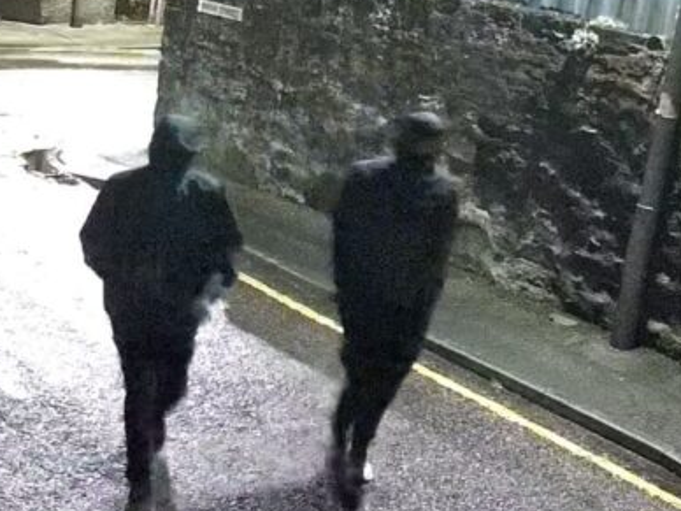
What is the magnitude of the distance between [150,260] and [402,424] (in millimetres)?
1677

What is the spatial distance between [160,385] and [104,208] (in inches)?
35.0

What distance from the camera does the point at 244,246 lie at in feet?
32.0

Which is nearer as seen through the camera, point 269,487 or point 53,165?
point 269,487

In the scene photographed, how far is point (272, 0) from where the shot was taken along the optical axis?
10.9 metres

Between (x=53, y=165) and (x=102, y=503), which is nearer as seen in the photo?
(x=102, y=503)

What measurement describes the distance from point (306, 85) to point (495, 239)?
8.16ft

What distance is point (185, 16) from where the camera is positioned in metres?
11.9

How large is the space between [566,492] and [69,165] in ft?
23.3

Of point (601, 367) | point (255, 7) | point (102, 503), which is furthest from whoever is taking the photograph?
point (255, 7)

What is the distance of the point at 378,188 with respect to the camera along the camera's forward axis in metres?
5.78

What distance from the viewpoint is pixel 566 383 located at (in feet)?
24.1

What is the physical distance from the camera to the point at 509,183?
29.7ft

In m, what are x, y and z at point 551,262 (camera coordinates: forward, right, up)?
(8.74, 1.47, -0.05)

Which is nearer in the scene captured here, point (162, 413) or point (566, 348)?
point (162, 413)

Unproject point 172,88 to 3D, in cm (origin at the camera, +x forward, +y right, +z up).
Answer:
(1216, -161, 160)

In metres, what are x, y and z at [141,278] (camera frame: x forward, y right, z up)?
(5.82, -0.91, -0.10)

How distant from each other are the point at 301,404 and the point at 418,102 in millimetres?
3622

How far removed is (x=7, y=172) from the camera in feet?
37.2

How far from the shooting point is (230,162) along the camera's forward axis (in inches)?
459

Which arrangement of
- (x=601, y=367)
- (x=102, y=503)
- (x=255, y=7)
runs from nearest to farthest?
1. (x=102, y=503)
2. (x=601, y=367)
3. (x=255, y=7)

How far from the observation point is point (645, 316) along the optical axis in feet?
26.3

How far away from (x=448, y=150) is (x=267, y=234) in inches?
65.9
